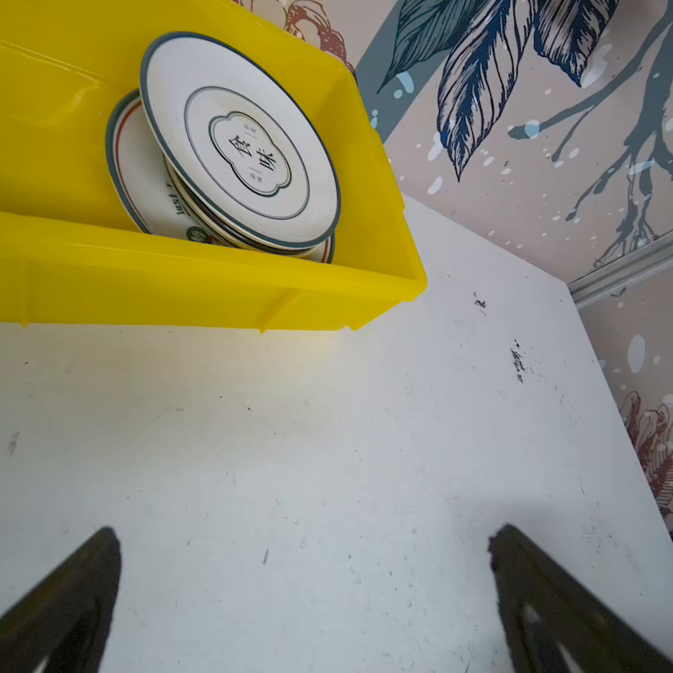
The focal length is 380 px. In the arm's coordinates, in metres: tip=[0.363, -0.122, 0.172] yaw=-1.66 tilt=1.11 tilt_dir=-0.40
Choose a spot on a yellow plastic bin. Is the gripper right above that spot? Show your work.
Yellow plastic bin: pixel (94, 279)
Where the gripper would land: (145, 567)
Gap right in the image ≈ -0.064 m
Gap up in the image ≈ 0.114 m
Image right, in the arm's axes = (cos(yaw), sin(yaw)) = (cos(-1.66), sin(-1.66)) = (-0.089, -0.996)
Image up, in the arm's axes = (-sin(yaw), cos(yaw)) = (0.996, -0.089)
Move = gap right × image right + gap up × image up = -0.064 × (-0.089, -0.996) + 0.114 × (0.996, -0.089) = (0.119, 0.054) m
Target = tip + move = (0.363, -0.122) + (0.119, 0.054) = (0.482, -0.068) m
Length of the move = √(0.119² + 0.054²) = 0.131 m
Lined up (within 0.02 m)? 0.131 ≥ 0.02, so no
